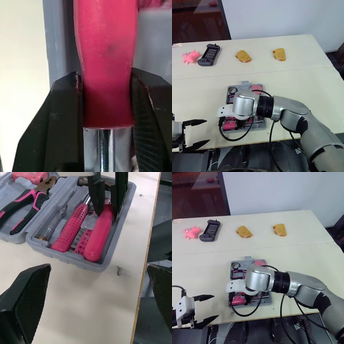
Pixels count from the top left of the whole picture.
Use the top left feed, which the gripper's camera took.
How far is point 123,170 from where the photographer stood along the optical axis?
0.425 ft

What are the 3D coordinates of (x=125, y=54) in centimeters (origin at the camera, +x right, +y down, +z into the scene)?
(1.2, -1.0, 8.5)

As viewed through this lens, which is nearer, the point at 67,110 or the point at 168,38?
the point at 67,110

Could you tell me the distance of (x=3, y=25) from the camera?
0.444ft

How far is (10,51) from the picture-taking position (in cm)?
14.0

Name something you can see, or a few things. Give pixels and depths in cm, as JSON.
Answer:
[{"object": "thin metal shaft", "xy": [105, 169], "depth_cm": 10.9}]

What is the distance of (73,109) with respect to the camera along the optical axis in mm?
71

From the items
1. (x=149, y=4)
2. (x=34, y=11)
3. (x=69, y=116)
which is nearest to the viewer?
(x=69, y=116)

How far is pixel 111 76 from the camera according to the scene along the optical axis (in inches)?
3.39

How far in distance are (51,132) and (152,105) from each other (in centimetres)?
2.6

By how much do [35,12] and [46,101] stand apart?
0.220ft

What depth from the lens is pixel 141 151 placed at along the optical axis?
0.269 ft

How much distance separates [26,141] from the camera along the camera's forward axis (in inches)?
2.57

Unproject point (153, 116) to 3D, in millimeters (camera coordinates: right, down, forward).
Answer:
(16, 7, 68)

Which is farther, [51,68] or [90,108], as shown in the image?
[51,68]

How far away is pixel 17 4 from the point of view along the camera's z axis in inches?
5.08

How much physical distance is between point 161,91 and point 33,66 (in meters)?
0.079

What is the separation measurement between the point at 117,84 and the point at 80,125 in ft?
0.080
